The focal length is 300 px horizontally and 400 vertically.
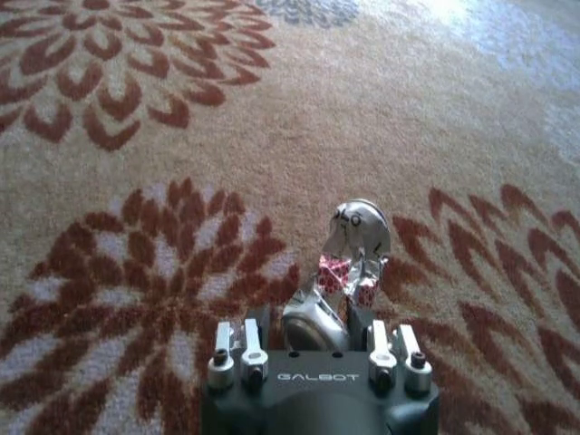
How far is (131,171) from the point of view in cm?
28.3

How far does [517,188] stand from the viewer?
1.265 feet

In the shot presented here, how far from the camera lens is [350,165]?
13.75 inches

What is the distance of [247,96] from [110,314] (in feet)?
0.860

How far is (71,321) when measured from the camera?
0.655 ft

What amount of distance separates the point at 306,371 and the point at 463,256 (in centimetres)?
23.9

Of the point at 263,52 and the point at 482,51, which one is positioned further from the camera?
the point at 482,51

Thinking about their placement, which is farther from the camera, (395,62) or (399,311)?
(395,62)

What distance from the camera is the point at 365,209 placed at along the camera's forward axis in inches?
9.22

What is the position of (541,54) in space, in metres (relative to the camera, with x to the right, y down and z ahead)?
(0.616, -0.310, 0.724)

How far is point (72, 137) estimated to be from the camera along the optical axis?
294 millimetres

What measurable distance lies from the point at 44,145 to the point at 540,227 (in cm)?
54.1

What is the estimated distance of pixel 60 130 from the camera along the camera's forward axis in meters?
0.296

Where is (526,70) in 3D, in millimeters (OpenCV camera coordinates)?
(517, -250, 644)

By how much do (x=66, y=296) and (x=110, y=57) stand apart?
0.922 ft

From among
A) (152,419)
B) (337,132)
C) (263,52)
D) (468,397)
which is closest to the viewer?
(152,419)

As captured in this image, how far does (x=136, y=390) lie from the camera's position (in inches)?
7.28

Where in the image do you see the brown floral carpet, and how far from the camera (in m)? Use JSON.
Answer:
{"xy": [136, 181], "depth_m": 0.277}
